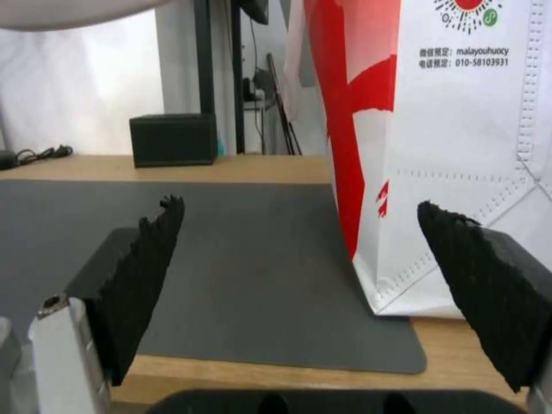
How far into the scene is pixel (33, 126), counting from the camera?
about 88.8 centimetres

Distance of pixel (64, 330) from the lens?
about 6.5 centimetres

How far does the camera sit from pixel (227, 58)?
about 138.4 centimetres

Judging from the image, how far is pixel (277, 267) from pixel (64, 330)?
about 29.2 centimetres

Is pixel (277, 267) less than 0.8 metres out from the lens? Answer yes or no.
yes

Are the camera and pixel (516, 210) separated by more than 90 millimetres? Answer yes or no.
yes

